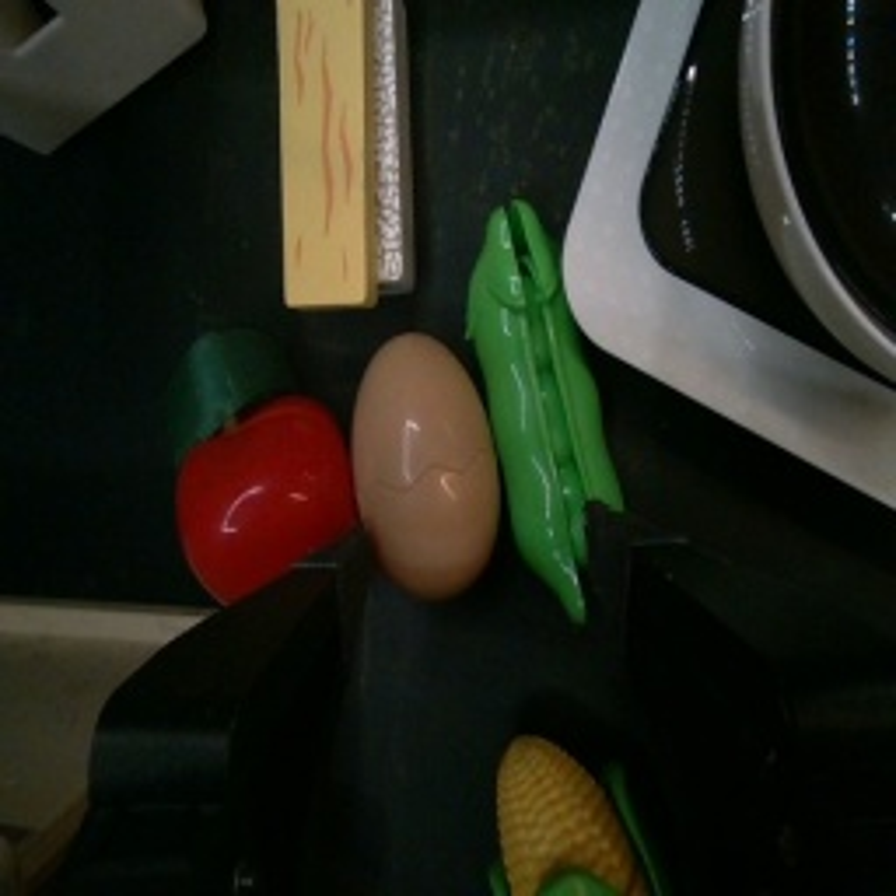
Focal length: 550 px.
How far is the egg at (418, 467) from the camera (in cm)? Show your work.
Physical size ~ 3.9 cm
Opposite edges: (356, 478), (494, 455)
Apparent size = sqrt((494 - 356)**2 + (478 - 455)**2) = 140 px
Distance = focal length * physical size / apparent size = 550 * 3.9 / 140 = 15.3 cm
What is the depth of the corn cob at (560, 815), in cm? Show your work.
Physical size ~ 4.2 cm
Opposite edges: (498, 815), (635, 815)
Apparent size = 635 - 498 = 137 px
Distance = focal length * physical size / apparent size = 550 * 4.2 / 137 = 16.9 cm
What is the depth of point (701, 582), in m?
0.096
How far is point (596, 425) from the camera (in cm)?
16.3
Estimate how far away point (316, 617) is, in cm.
10.5
